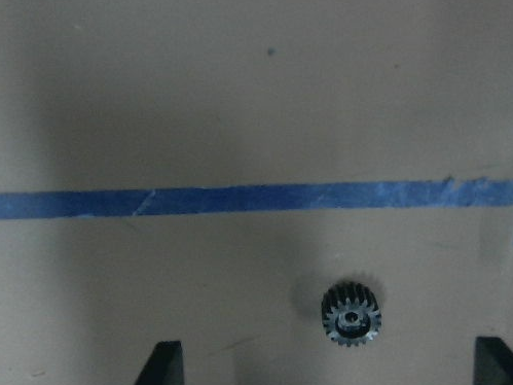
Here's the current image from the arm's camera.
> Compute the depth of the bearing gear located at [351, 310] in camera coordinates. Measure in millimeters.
179
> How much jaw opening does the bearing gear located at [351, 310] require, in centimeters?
2.2
